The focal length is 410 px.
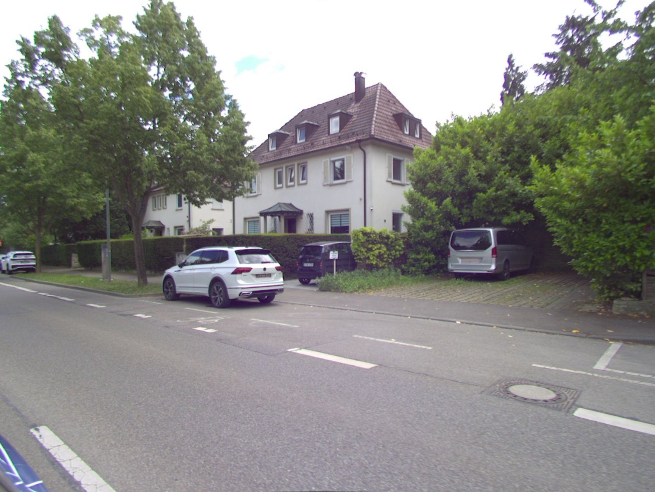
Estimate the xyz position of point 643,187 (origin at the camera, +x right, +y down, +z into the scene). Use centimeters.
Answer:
(577, -104, 749)

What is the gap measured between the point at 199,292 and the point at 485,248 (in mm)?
9590

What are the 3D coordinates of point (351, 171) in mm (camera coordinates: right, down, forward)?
(1255, -3792, 21524)

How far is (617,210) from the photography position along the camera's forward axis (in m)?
7.90

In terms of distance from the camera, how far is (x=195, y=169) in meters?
15.2

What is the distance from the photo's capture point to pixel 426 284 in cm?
1447

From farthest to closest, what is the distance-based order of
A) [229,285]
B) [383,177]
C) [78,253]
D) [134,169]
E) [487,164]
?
1. [78,253]
2. [383,177]
3. [487,164]
4. [134,169]
5. [229,285]

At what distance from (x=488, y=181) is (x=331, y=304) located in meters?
8.81

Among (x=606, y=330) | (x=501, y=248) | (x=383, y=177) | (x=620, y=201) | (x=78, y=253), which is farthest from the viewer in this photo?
(x=78, y=253)

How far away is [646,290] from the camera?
8.16 metres

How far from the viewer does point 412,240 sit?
1586 cm

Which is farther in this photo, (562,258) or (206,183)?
(562,258)

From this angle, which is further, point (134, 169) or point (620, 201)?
point (134, 169)

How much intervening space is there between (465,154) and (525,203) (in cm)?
287

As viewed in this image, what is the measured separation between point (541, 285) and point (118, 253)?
2316cm

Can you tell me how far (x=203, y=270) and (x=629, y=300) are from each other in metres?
10.1

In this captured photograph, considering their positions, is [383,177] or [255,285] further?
[383,177]

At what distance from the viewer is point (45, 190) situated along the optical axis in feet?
78.1

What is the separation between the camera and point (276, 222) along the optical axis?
25.9 metres

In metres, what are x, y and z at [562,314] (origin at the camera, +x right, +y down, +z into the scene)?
(4.80, 1.36, 8.39)

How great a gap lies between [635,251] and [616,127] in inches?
94.4

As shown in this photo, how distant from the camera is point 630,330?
7.03m

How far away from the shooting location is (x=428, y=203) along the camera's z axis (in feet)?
50.0
